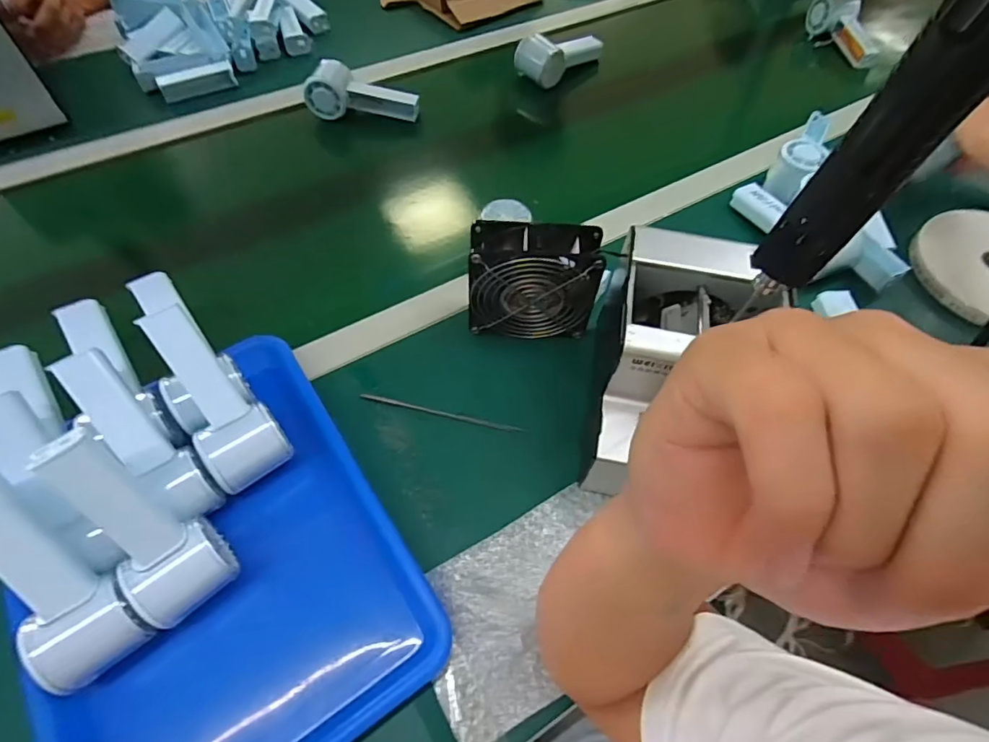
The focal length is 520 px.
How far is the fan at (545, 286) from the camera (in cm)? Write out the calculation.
Endpoints: (467, 274), (603, 274)
True size ≈ 13.0 cm
Apparent size = 603 - 467 = 136 px
Distance from the camera = focal length * true size / apparent size = 520 * 13.0 / 136 = 49.7 cm
